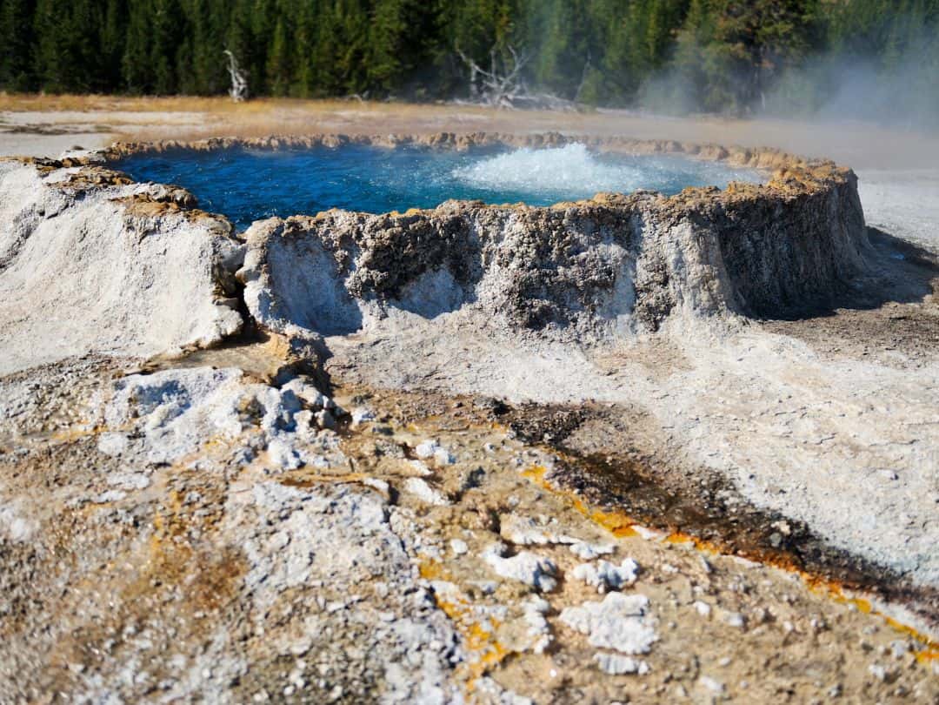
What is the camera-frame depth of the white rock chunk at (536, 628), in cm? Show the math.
Edge pixels: (533, 595), (542, 653)
True size across the line of sight: about 37.1 cm
Size in pixels = sqrt((542 - 533)^2 + (653 - 595)^2) = 59 px
Focal length: about 890 px
Depth = focal length * true size / size in pixels = 890 * 37.1 / 59 = 559.6 cm
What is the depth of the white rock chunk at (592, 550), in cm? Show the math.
Edge pixels: (569, 549), (614, 551)
True size across the line of sight: about 31.8 cm
Size in pixels = sqrt((614 - 569)^2 + (551 - 549)^2) = 45 px
Depth = focal length * true size / size in pixels = 890 * 31.8 / 45 = 628.9 cm
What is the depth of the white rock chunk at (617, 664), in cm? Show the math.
Edge pixels: (594, 661), (648, 667)
True size across the line of sight: about 33.4 cm
Size in pixels = sqrt((648 - 594)^2 + (667 - 661)^2) = 54 px
Depth = focal length * true size / size in pixels = 890 * 33.4 / 54 = 550.5 cm
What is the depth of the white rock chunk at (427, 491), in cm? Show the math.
Edge pixels: (407, 478), (447, 505)
True size across the line of sight: about 36.4 cm
Size in pixels = sqrt((447 - 407)^2 + (505 - 478)^2) = 48 px
Depth = focal length * true size / size in pixels = 890 * 36.4 / 48 = 674.9 cm
